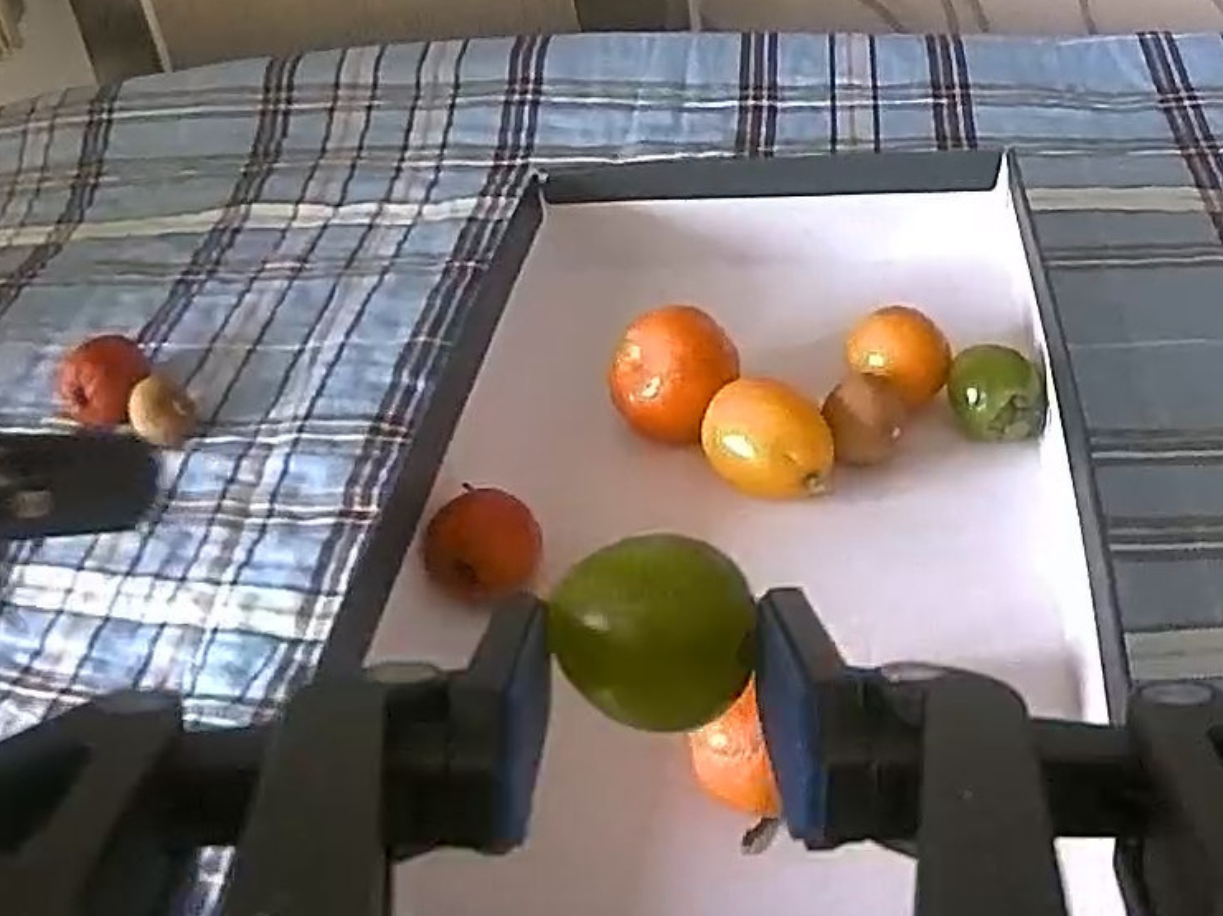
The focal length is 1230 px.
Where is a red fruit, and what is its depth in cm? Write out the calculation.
Position in the image: (481, 547)
Endpoints: (438, 583), (528, 512)
Size in the image = sqrt((528 - 438)^2 + (583 - 512)^2) = 115 px
Physical size: about 3.1 cm
Depth = focal length * physical size / size in the image = 1230 * 3.1 / 115 = 33.2 cm
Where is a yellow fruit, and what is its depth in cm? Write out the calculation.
Position in the image: (766, 434)
Endpoints: (702, 438), (832, 438)
Size in the image = 832 - 702 = 130 px
Physical size: about 3.6 cm
Depth = focal length * physical size / size in the image = 1230 * 3.6 / 130 = 34.1 cm
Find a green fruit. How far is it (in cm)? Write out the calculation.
Position in the image: (646, 614)
Endpoints: (651, 535), (651, 730)
Size in the image = 730 - 535 = 195 px
Physical size: about 2.3 cm
Depth = focal length * physical size / size in the image = 1230 * 2.3 / 195 = 14.5 cm
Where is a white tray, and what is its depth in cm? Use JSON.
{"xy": [949, 555], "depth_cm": 31.5}
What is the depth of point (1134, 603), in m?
0.29
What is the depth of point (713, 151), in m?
0.52
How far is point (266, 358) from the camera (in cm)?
44.5
